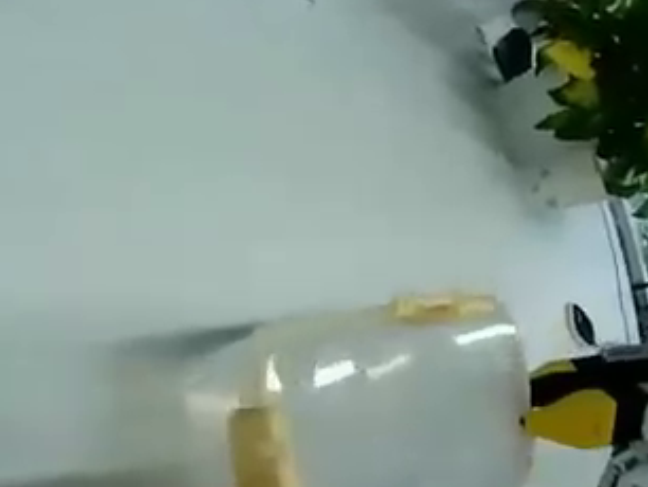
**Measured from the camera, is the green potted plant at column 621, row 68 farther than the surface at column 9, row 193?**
yep

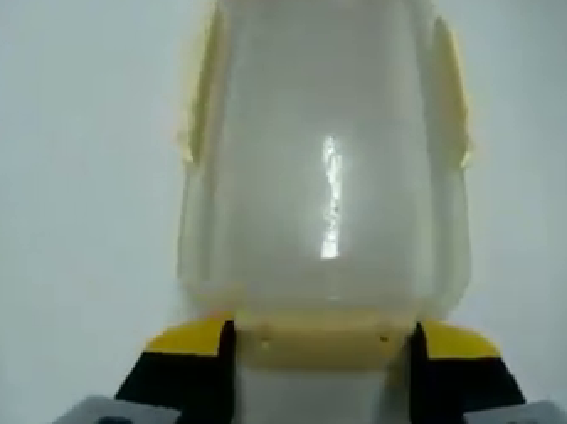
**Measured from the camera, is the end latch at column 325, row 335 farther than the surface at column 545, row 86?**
nope

